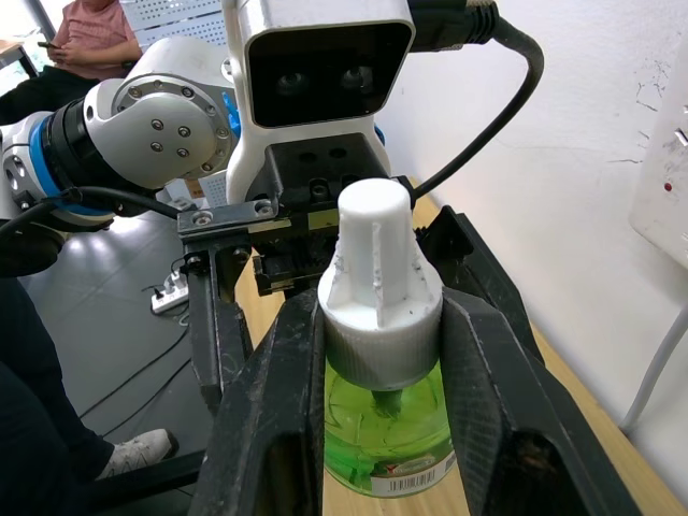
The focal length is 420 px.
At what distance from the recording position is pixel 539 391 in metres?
0.063

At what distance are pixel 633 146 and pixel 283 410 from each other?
298 mm

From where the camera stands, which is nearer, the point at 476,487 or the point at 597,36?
the point at 476,487

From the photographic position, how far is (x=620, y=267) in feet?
0.999

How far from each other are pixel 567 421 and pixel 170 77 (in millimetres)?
206

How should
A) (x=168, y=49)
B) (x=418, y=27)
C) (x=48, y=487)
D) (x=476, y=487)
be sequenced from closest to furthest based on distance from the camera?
1. (x=476, y=487)
2. (x=418, y=27)
3. (x=168, y=49)
4. (x=48, y=487)

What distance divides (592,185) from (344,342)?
29.9 cm

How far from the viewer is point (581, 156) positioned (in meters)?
0.317

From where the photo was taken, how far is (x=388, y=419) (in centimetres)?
10.0

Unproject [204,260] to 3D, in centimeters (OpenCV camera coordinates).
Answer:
(-4.2, 0.2, 12.4)

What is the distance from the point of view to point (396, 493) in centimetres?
10.8

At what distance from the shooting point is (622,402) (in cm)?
34.0

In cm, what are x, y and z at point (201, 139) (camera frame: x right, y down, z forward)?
(-7.2, -5.8, 21.1)

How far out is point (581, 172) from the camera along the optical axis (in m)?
0.321

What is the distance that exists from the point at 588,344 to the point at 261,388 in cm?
38.2

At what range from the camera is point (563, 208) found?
35.3cm

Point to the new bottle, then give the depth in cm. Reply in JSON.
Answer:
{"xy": [386, 425], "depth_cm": 10.0}

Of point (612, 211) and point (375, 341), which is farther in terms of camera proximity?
point (612, 211)
